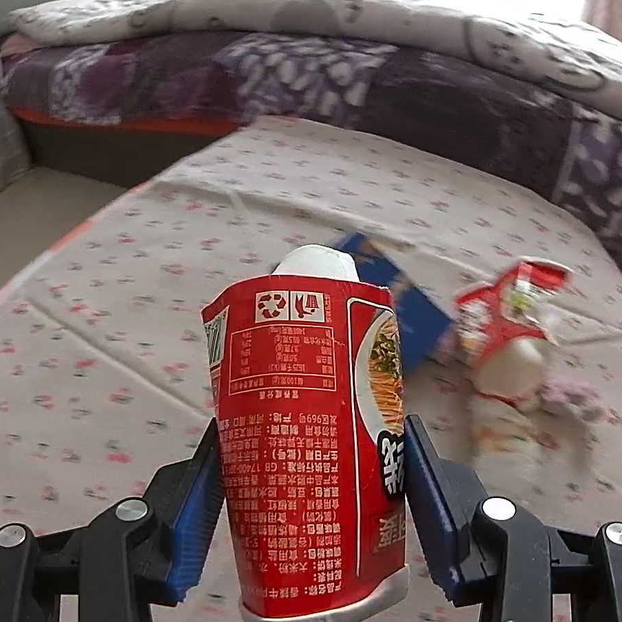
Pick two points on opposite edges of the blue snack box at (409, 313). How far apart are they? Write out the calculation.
True size ≈ 8.3 cm
Opposite edges: (372, 246), (432, 353)
Size in the image = √((432 − 372)² + (353 − 246)²) = 123 px
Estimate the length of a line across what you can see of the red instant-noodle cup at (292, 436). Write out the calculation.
True size ≈ 4.6 cm
Opposite edges: (219, 446), (402, 423)
Size in the image = √((402 − 219)² + (446 − 423)²) = 184 px
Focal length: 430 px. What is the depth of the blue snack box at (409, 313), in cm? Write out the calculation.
Depth = focal length × true size / size in the image = 430 × 8.3 / 123 = 29.0 cm
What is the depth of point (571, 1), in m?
1.430
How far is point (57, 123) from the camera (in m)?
0.833
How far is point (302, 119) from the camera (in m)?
0.534
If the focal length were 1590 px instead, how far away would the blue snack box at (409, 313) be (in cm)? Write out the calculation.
Depth = focal length × true size / size in the image = 1590 × 8.3 / 123 = 107.3 cm
